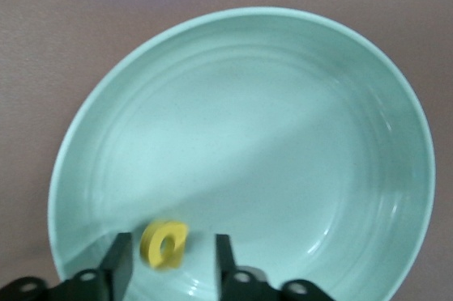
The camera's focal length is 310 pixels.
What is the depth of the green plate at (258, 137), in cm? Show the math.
Physical span ≈ 19.0 cm
Edge pixels: (52, 178), (434, 159)
Span in the image = √((434 − 52)² + (178 − 159)²) = 382 px
Distance from the camera = focal length × physical span ÷ span in the image = 310 × 19.0 ÷ 382 = 15.4 cm
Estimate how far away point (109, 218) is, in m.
0.16
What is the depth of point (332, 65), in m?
0.16
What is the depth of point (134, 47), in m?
0.16
